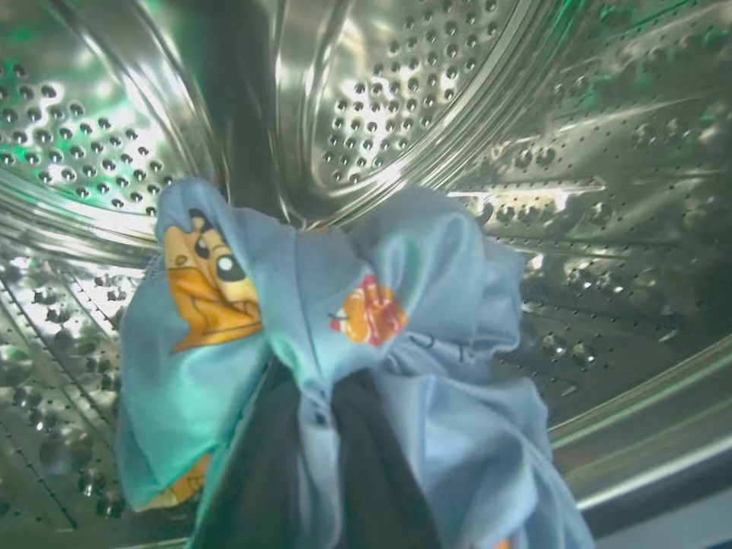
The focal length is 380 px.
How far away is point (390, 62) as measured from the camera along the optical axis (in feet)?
0.81

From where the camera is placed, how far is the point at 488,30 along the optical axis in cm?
24.8

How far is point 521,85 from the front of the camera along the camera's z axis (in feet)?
0.85

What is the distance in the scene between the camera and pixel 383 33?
23.5cm

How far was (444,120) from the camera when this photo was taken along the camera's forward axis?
28.3cm

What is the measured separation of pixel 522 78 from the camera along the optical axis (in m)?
0.26

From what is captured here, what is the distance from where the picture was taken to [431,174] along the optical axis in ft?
0.99

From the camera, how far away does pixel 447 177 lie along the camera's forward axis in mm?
298

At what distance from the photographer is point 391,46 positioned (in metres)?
0.24
